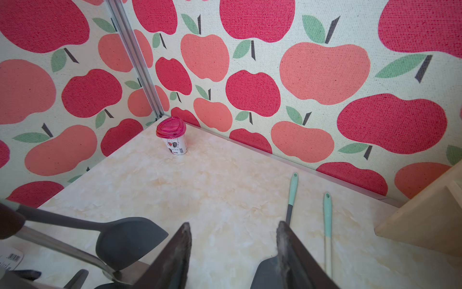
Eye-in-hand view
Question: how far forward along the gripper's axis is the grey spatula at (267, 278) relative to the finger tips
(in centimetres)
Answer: Approx. 11.8 cm

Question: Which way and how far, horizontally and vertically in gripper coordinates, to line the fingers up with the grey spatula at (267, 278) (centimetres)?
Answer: 7.1 cm to the right / 30.3 cm down

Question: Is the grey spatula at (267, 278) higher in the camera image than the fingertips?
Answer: No

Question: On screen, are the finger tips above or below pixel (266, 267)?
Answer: Above

